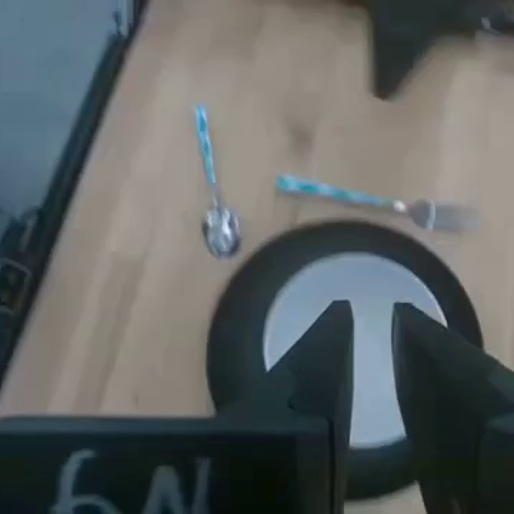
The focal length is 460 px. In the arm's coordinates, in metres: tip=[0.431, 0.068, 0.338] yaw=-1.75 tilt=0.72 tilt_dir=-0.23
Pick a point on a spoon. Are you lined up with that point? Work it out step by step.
Spoon: at (222, 220)
Spot straight below the gripper: (315, 405)
Error right in the image ≈ -0.099 m
Error up in the image ≈ 0.181 m
Image right, in the arm's axes = (cos(yaw), sin(yaw)) = (cos(-1.75), sin(-1.75)) = (-0.178, -0.984)
Image up, in the arm's axes = (-sin(yaw), cos(yaw)) = (0.984, -0.178)
Move = error right × image right + error up × image up = -0.099 × (-0.178, -0.984) + 0.181 × (0.984, -0.178) = (0.196, 0.065) m
Target = tip + move = (0.431, 0.068) + (0.196, 0.065) = (0.627, 0.133) m
Distance to move = √(0.196² + 0.065²) = 0.206 m
Lined up (within 0.02 m)? 0.206 ≥ 0.02, so no
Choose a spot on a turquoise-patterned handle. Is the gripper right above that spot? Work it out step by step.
Turquoise-patterned handle: at (290, 184)
Spot straight below the gripper: (315, 405)
Error right in the image ≈ -0.029 m
Error up in the image ≈ 0.223 m
Image right, in the arm's axes = (cos(yaw), sin(yaw)) = (cos(-1.75), sin(-1.75)) = (-0.178, -0.984)
Image up, in the arm's axes = (-sin(yaw), cos(yaw)) = (0.984, -0.178)
Move = error right × image right + error up × image up = -0.029 × (-0.178, -0.984) + 0.223 × (0.984, -0.178) = (0.225, -0.011) m
Target = tip + move = (0.431, 0.068) + (0.225, -0.011) = (0.656, 0.057) m
Distance to move = √(0.225² + (-0.011)²) = 0.225 m
Lined up (within 0.02 m)? 0.225 ≥ 0.02, so no
